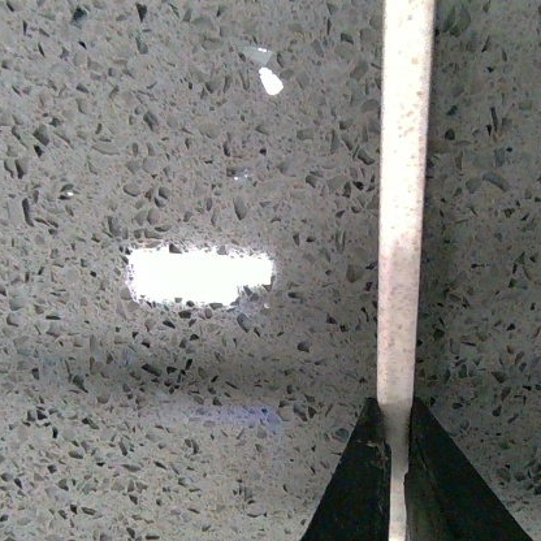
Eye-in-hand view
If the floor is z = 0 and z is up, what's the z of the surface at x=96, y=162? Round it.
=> 0 centimeters
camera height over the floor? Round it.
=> 9 centimeters
